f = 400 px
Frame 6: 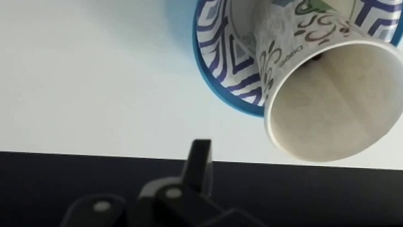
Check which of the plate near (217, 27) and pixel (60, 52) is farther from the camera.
Pixel (60, 52).

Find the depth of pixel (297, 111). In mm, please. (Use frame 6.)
268 millimetres.

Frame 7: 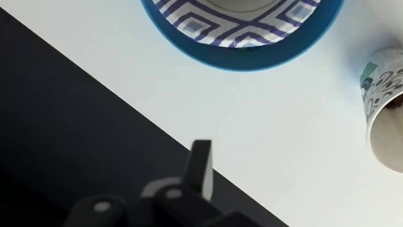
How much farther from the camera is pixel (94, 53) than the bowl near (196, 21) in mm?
114 millimetres.

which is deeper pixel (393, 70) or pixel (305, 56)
Pixel (305, 56).

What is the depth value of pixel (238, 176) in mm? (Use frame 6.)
594 millimetres.

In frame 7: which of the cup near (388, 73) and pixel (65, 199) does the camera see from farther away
Pixel (65, 199).

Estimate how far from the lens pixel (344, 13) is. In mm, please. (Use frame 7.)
373 millimetres.

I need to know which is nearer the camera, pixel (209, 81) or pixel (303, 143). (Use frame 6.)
Pixel (303, 143).

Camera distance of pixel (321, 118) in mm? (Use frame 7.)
434 millimetres.

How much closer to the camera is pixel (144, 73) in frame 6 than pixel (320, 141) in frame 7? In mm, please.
77 millimetres.

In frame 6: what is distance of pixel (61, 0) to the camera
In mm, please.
320 millimetres.

